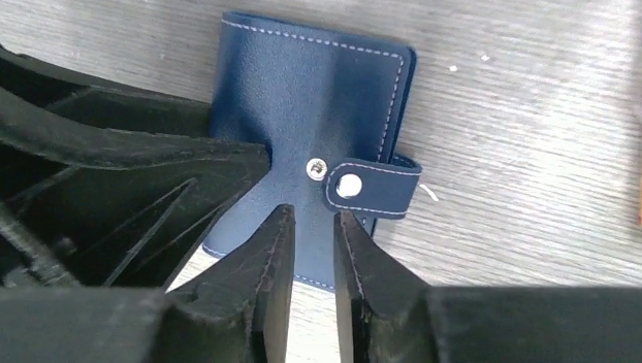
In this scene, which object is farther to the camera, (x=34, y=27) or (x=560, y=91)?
(x=34, y=27)

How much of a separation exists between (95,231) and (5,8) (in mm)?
145

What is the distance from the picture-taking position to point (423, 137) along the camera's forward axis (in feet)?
0.585

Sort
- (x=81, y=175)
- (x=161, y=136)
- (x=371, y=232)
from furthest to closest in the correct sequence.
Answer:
(x=371, y=232), (x=161, y=136), (x=81, y=175)

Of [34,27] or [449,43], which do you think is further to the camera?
[34,27]

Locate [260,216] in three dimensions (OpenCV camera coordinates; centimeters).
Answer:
(-2.5, 1.4, 18.9)

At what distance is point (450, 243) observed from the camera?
0.627 feet

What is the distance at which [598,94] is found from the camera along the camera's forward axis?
0.519 ft

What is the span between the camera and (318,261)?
18.7cm

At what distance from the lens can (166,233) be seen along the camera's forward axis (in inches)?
6.06

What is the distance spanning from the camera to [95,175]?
11.7 cm

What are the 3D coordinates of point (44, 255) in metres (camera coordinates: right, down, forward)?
(-0.065, 0.017, 0.105)

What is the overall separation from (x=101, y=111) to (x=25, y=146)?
2.38 inches

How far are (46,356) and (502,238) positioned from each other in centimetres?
18.0

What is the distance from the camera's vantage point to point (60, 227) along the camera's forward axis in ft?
0.387

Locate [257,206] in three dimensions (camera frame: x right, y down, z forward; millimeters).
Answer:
(-27, 11, 188)

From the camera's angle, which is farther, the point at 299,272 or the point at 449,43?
the point at 299,272

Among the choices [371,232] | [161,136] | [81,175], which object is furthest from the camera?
[371,232]

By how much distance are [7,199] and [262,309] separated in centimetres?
6.3

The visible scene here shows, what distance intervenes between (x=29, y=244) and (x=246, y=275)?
0.172ft

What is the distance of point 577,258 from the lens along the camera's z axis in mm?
181

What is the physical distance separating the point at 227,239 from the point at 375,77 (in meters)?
0.095

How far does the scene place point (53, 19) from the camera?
0.651 feet
